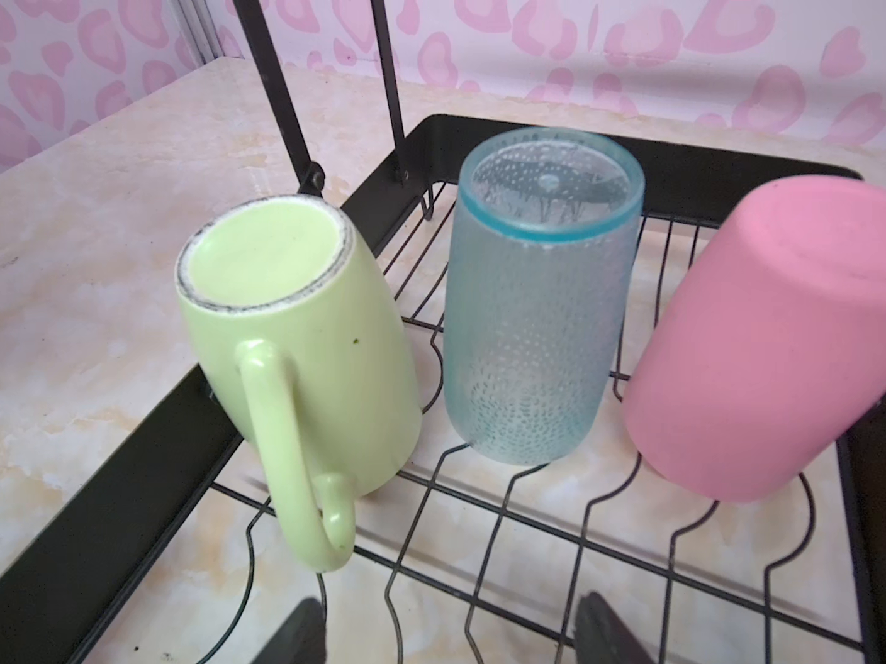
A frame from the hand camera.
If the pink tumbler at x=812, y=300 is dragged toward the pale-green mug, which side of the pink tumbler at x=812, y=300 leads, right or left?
left

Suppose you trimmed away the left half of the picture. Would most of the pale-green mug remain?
no

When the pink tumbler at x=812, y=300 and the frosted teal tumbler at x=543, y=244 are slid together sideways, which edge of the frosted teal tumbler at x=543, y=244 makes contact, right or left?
right

